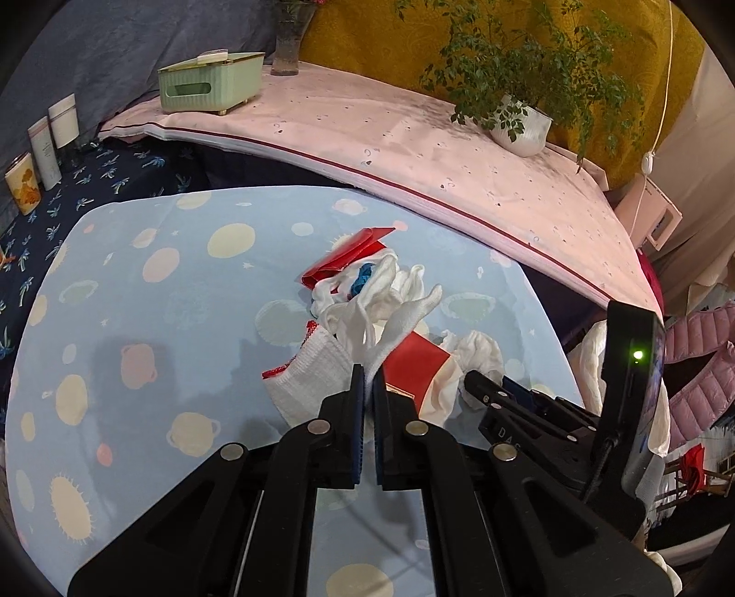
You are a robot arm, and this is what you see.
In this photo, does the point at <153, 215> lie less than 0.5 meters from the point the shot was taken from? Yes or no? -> Yes.
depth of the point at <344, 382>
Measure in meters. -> 0.131 meters.
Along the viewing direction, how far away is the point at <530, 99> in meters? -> 0.507 meters.
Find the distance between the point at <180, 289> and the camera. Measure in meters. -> 0.222 meters.
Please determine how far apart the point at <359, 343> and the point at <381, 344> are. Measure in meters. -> 0.011 meters.
